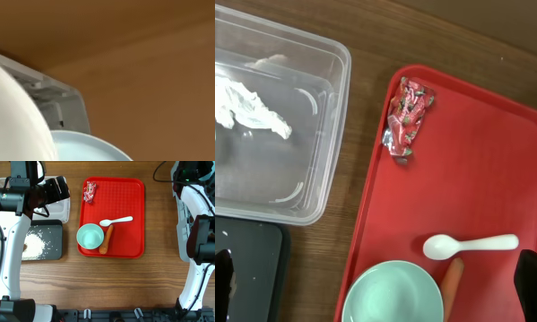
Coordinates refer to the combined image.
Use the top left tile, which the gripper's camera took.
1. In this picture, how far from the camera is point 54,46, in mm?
approx. 443 millimetres
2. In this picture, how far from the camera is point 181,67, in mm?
approx. 479 millimetres
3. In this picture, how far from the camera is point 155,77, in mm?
approx. 483 millimetres
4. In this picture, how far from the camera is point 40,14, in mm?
approx. 346 millimetres
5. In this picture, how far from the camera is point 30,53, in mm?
approx. 442 millimetres
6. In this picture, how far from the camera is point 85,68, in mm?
approx. 507 millimetres
